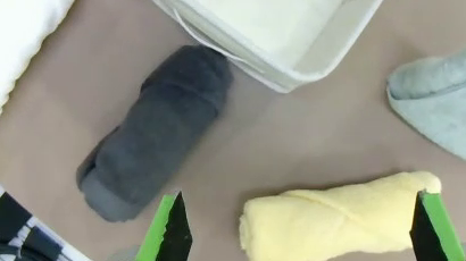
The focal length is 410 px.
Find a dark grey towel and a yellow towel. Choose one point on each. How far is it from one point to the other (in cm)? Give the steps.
Dark grey towel: at (130, 166), depth ≈ 37.4 cm
Yellow towel: at (297, 228), depth ≈ 40.4 cm
Offset across the image ≈ 17.6 cm
Depth offset = 40.4 - 37.4 = 3.0 cm
Straight-line distance = √(offset across the image² + depth offset²) = √(17.6² + 3.0²) = 17.9 cm
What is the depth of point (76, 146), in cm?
43.2
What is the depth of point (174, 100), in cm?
39.1
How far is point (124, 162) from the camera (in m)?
0.373
